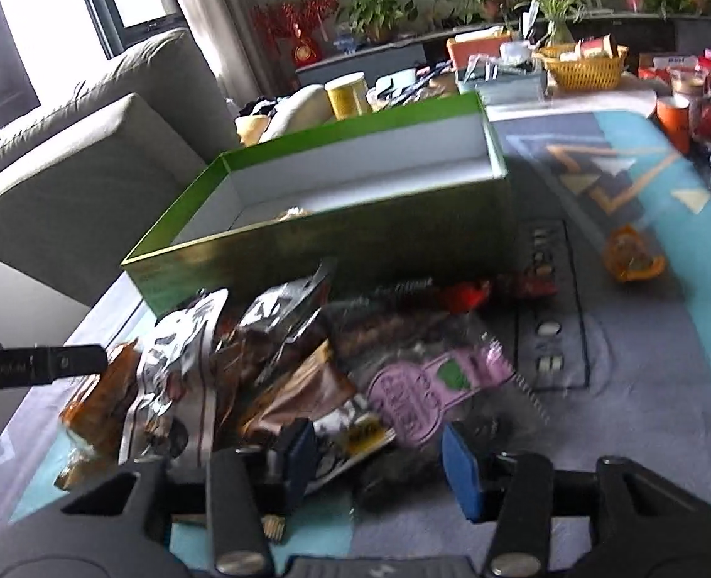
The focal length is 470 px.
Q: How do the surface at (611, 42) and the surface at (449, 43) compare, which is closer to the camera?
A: The surface at (611, 42), I think.
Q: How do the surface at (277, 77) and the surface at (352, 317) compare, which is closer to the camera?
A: The surface at (352, 317), I think.
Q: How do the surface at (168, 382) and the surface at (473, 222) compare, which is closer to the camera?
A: The surface at (168, 382), I think.
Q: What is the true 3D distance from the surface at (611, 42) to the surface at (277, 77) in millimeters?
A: That's roughly 2023 millimetres.
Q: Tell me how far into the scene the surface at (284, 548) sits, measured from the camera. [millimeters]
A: Roughly 180 millimetres from the viewpoint.
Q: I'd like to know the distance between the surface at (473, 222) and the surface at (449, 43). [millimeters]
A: Estimated: 1066 millimetres.
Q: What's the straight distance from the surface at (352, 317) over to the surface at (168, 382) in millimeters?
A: The distance is about 104 millimetres.
